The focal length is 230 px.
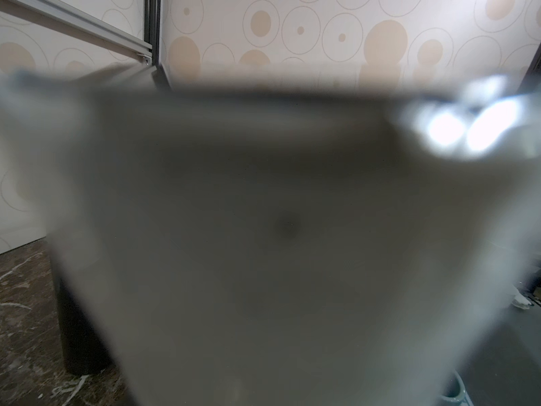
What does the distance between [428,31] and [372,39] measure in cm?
13.1

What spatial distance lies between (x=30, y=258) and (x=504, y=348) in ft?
3.130

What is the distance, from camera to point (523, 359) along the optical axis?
43.2cm

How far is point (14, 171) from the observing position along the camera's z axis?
1.531 ft

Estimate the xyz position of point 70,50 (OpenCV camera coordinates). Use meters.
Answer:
(-0.433, -0.309, 0.500)

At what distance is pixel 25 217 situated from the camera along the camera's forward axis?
1.636 ft

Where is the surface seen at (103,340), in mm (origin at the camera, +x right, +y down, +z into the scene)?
(-205, 159, 285)

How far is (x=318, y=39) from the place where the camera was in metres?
0.601

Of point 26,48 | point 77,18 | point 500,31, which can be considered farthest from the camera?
point 500,31

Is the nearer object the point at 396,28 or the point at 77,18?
the point at 77,18

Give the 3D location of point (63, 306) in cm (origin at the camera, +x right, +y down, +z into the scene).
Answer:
(-22.7, 10.6, 25.4)

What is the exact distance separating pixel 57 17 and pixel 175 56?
30.0cm

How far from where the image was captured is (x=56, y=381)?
0.274 metres

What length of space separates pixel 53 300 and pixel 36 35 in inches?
18.10

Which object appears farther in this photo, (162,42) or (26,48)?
(162,42)

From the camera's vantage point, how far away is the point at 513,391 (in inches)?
14.36

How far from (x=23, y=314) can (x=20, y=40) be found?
0.447 m

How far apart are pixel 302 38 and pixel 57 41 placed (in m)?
0.549

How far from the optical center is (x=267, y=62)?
2.112ft

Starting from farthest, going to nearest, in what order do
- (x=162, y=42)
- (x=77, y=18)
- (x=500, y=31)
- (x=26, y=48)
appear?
(x=162, y=42)
(x=500, y=31)
(x=77, y=18)
(x=26, y=48)

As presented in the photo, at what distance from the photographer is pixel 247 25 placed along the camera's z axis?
63.0 cm

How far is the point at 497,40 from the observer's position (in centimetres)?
52.3

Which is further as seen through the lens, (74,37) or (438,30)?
(438,30)
